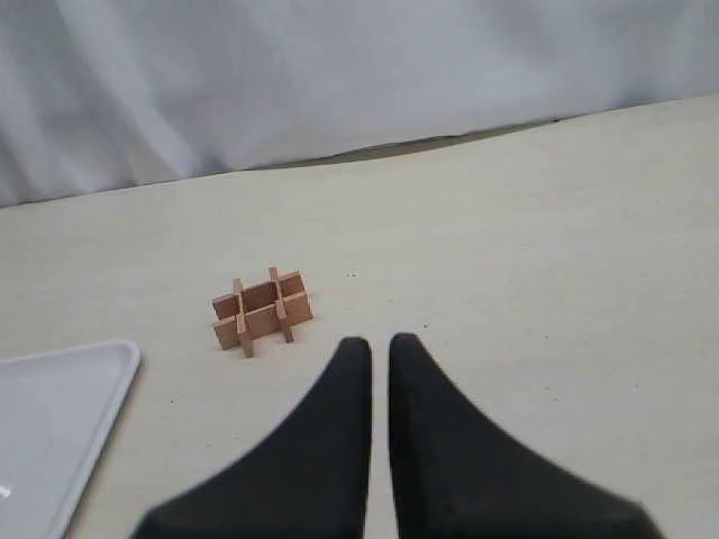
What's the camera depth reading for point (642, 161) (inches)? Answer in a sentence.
That's 21.0 in.

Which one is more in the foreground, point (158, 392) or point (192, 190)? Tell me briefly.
Closer: point (158, 392)

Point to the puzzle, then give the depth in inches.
(261, 311), 17.0 in

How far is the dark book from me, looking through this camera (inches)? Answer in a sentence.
I can't tell, because I don't see any dark book.

